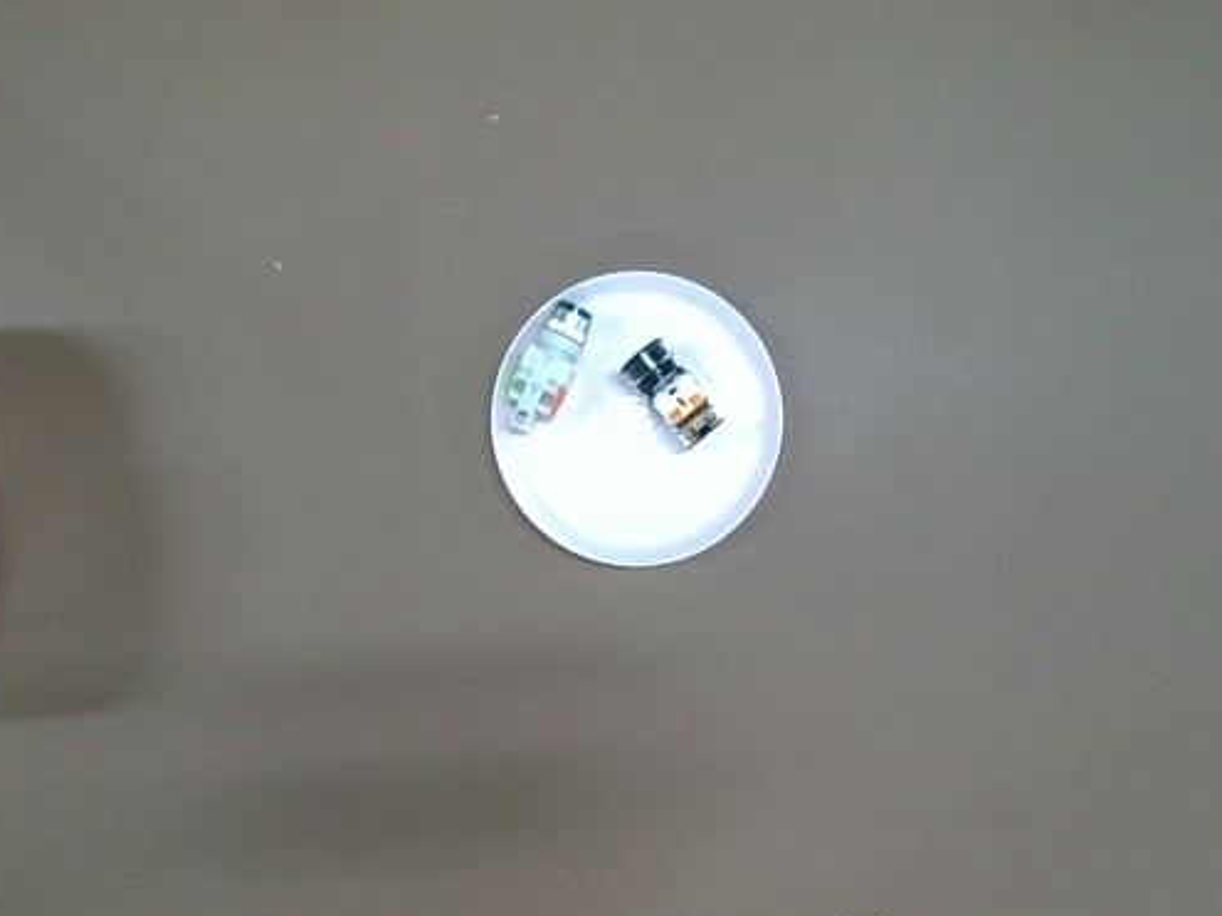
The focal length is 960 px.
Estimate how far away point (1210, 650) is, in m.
0.634
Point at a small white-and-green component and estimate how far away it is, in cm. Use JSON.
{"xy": [536, 388], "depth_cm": 59.0}
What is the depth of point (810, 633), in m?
0.638
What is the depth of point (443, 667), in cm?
64.5
